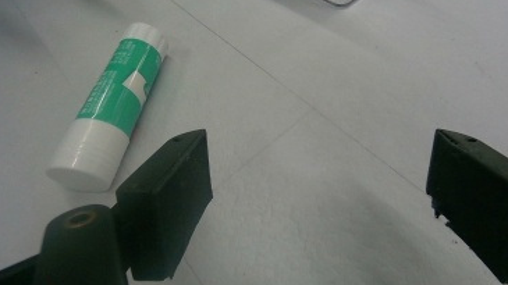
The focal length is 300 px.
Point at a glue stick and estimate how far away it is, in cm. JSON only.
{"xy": [82, 168], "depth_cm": 12.8}
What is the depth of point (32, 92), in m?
0.189
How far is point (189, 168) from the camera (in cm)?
8.1
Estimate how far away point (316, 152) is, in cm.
14.9
